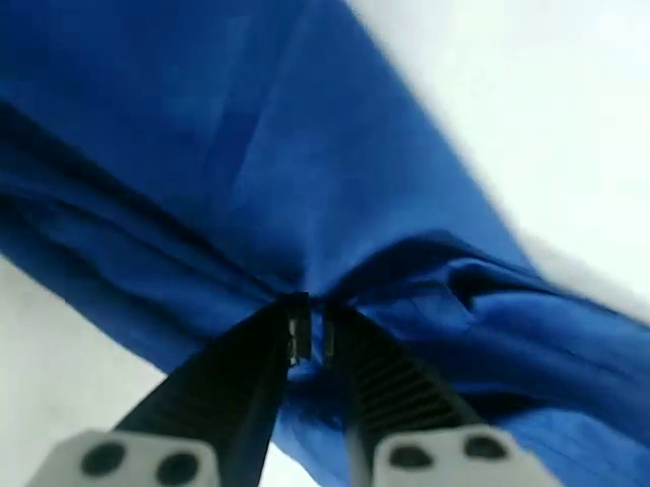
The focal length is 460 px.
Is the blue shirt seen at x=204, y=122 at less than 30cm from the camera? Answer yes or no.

yes

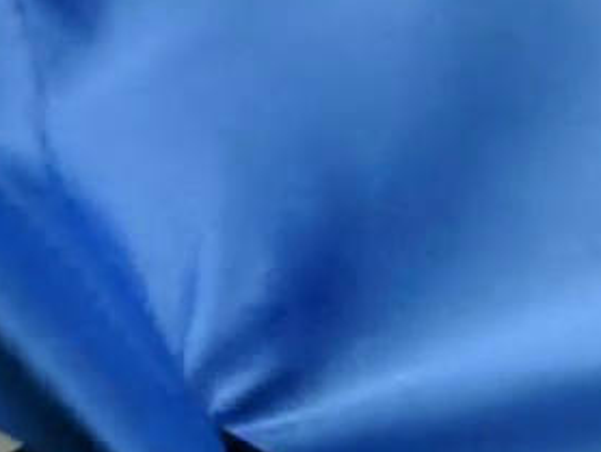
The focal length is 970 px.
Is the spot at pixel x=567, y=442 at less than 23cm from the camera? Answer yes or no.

yes

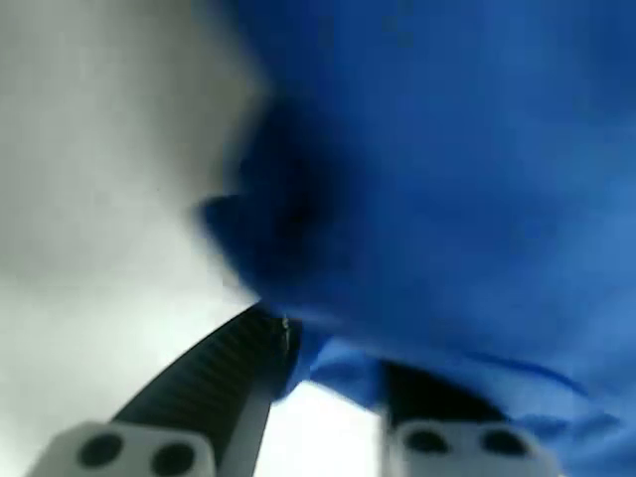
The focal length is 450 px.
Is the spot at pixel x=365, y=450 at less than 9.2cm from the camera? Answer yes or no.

no

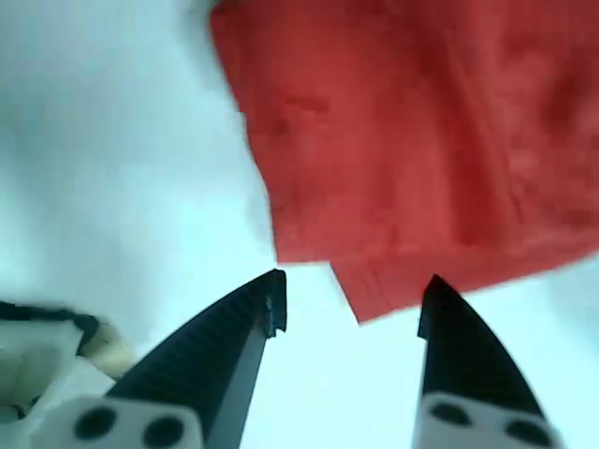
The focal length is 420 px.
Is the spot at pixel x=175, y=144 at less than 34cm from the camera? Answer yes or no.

yes

